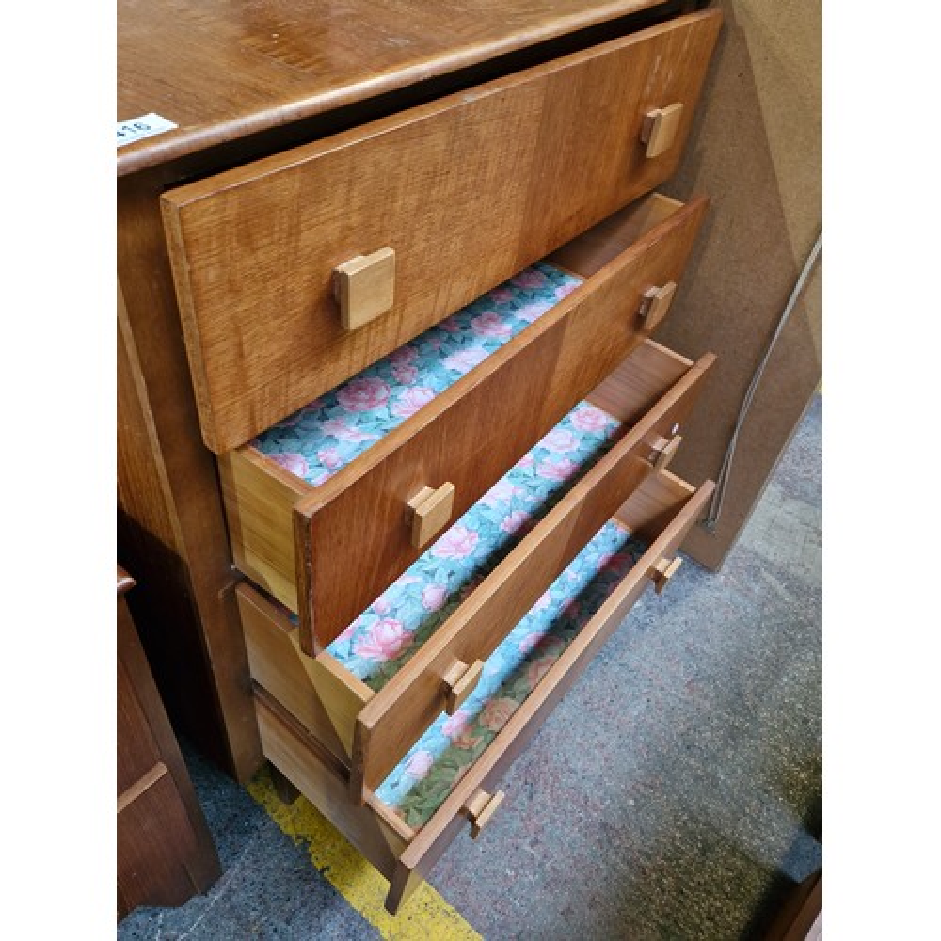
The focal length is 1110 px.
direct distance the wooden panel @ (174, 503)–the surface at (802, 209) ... 105.1 centimeters.
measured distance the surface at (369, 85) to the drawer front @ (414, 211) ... 13.7 centimeters.
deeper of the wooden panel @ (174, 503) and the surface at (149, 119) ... The wooden panel @ (174, 503).
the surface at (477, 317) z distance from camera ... 158.2 centimeters.
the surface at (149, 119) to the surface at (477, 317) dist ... 68.5 centimeters.
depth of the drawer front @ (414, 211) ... 114.6 centimeters.
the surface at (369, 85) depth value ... 106.0 centimeters.
